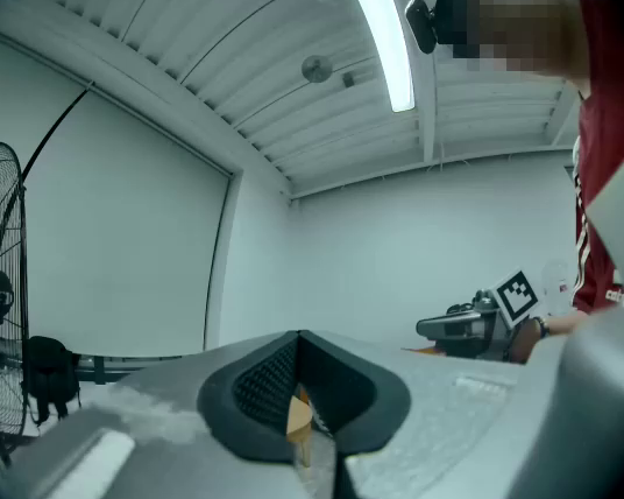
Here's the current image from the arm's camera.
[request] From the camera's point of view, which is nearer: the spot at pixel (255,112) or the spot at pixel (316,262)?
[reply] spot at pixel (255,112)
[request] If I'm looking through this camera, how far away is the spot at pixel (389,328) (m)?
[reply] 1.73
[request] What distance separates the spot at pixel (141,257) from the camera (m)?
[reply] 0.97
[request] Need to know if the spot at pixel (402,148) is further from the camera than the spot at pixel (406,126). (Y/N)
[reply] Y
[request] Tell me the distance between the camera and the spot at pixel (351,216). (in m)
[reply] 2.23
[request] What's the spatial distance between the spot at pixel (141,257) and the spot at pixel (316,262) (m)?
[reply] 1.87
